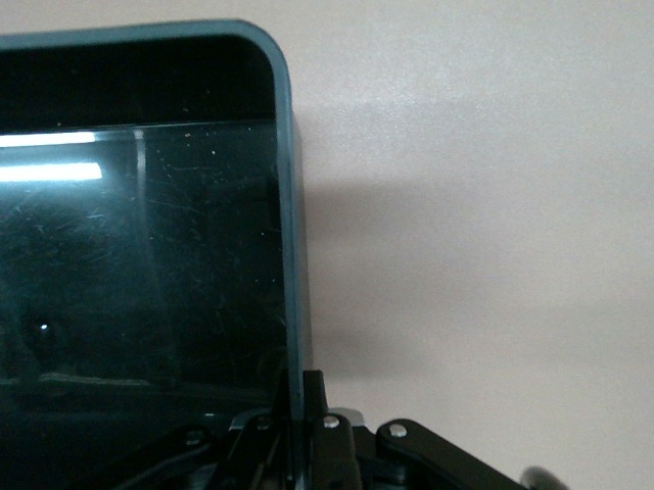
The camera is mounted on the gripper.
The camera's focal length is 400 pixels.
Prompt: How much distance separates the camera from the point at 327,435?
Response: 10.9 centimetres

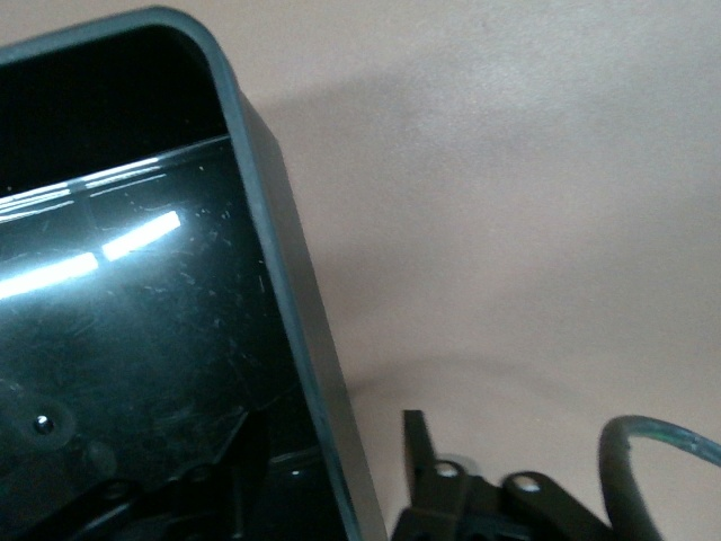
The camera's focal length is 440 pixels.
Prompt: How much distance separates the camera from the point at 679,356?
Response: 20.8 centimetres

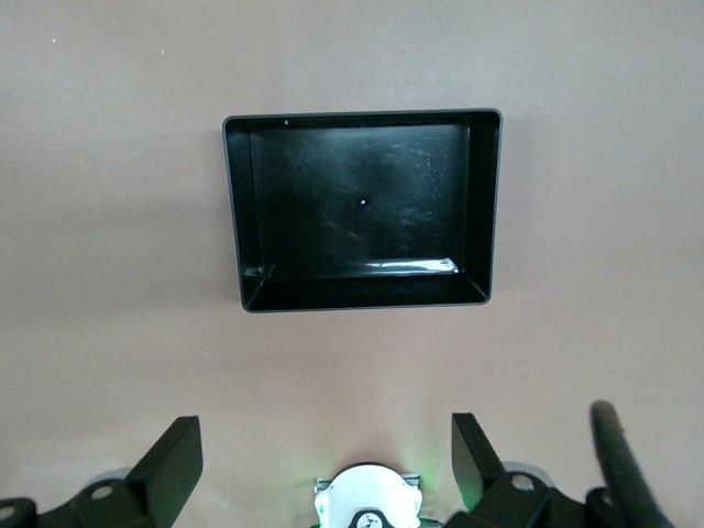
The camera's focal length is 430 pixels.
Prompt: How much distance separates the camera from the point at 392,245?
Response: 62.7 centimetres

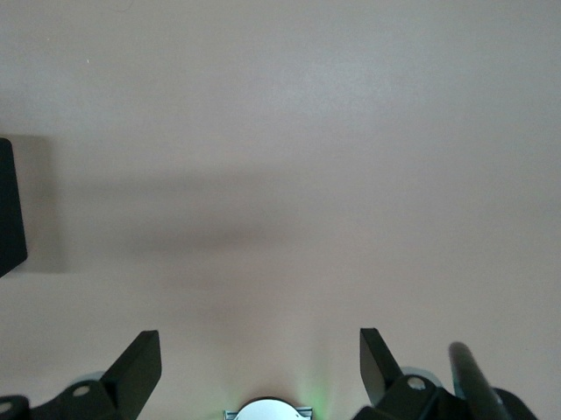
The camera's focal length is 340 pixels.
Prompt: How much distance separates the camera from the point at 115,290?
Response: 63.6 centimetres

